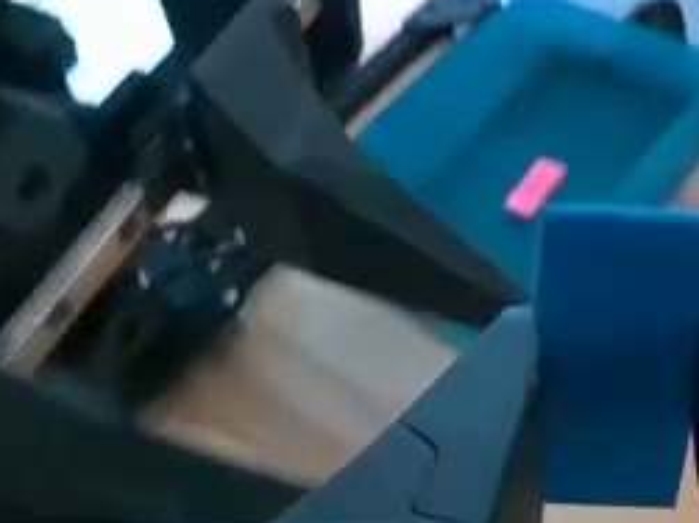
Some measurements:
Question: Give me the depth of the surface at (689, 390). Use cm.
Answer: Roughly 9.8 centimeters.

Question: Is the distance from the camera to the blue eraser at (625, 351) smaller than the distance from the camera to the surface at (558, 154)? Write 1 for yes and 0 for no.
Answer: 1

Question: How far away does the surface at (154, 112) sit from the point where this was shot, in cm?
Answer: Estimated at 18.6 centimeters.

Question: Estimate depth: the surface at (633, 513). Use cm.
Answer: It's 47.1 centimeters away.

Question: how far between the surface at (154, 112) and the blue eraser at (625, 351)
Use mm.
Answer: roughly 119 millimeters

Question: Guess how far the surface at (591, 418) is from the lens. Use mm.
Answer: Approximately 101 millimeters.

